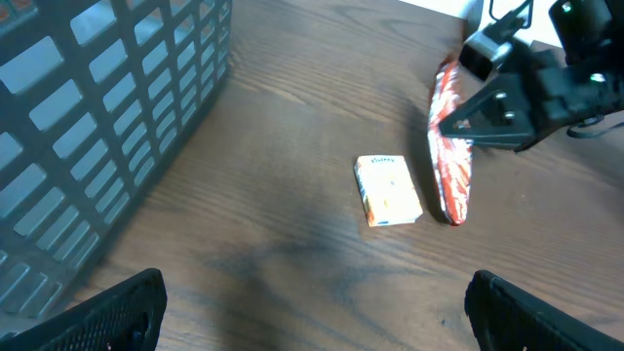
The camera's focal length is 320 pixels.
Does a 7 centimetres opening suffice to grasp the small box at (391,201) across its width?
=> yes
